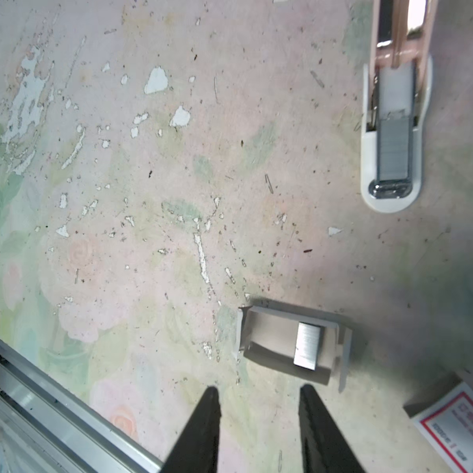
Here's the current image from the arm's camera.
### What is the two-direction offset between the gripper axis and the white-and-red box seen at 455,421? Roughly is fine.
Right 4 in, down 1 in.

